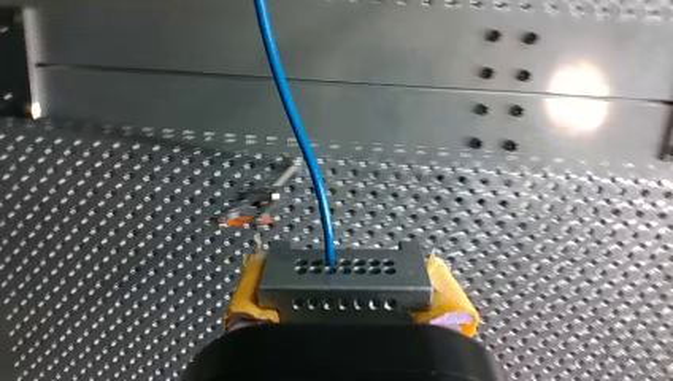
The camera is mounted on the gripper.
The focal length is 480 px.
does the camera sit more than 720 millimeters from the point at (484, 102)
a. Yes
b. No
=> b
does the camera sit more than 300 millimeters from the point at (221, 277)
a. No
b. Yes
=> b
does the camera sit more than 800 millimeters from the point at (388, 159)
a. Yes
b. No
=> b
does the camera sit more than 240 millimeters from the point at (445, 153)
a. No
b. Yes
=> b
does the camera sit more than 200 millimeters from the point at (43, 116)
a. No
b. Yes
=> b
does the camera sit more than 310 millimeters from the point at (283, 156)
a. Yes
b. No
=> a
